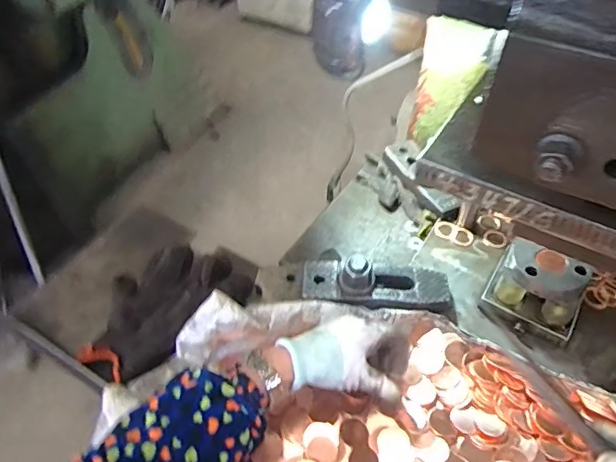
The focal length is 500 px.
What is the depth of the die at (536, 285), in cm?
55.6
